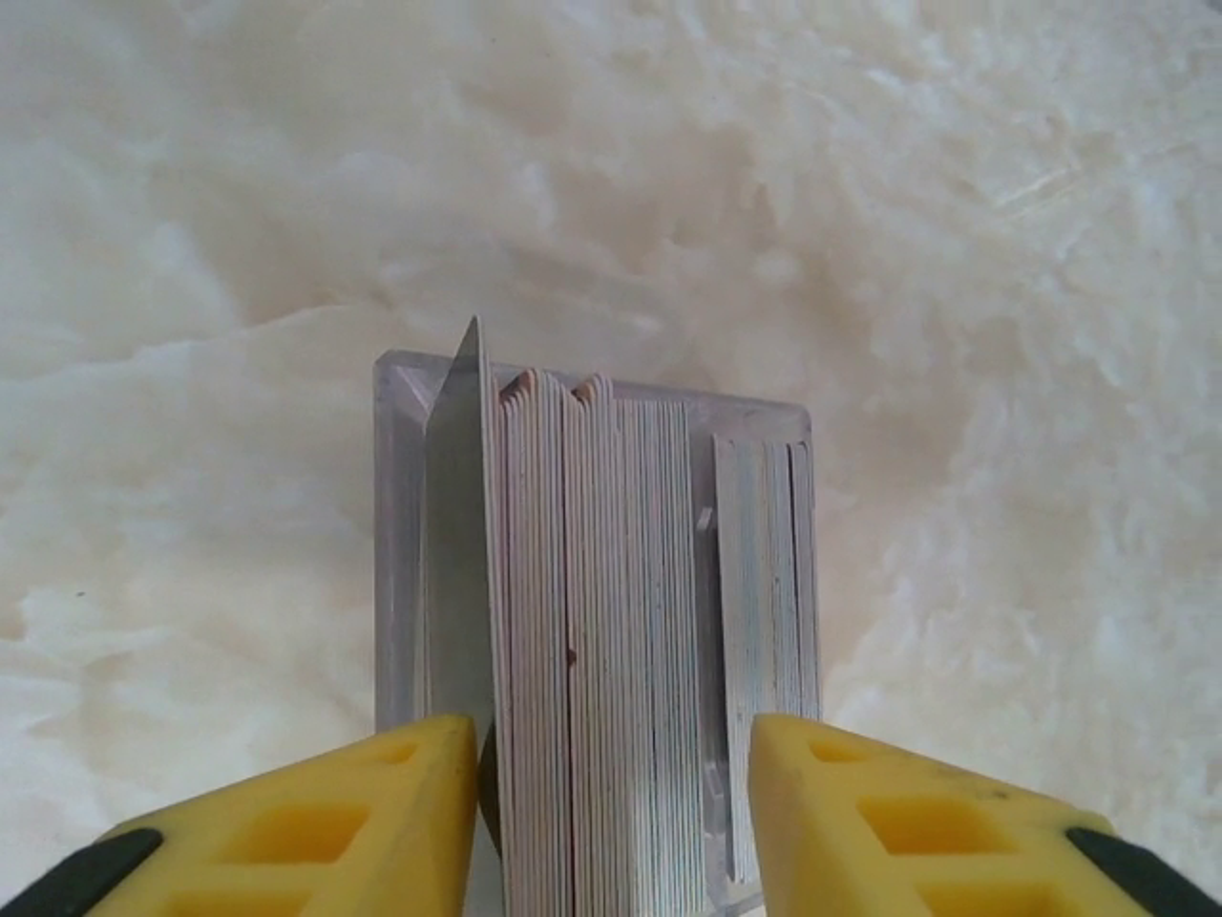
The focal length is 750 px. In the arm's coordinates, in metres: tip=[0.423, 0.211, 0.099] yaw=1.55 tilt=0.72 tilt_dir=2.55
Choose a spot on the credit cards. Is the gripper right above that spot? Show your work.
Credit cards: at (592, 631)
Going straight down, the gripper lands at: (582, 734)
Error right in the picture ≈ 0.003 m
Error up in the picture ≈ 0.014 m
Picture right, in the arm's axes = (cos(yaw), sin(yaw)) = (cos(1.55), sin(1.55)) = (0.021, 1.000)
Picture up, in the arm's axes = (-sin(yaw), cos(yaw)) = (-1.000, 0.021)
Move = error right × picture right + error up × picture up = 0.003 × (0.021, 1.000) + 0.014 × (-1.000, 0.021) = (-0.014, 0.003) m
Goal = tip + move = (0.423, 0.211) + (-0.014, 0.003) = (0.409, 0.214) m
Distance to move = √((-0.014)² + 0.003²) = 0.014 m
Lined up (within 0.02 m)? 0.014 < 0.02, so yes
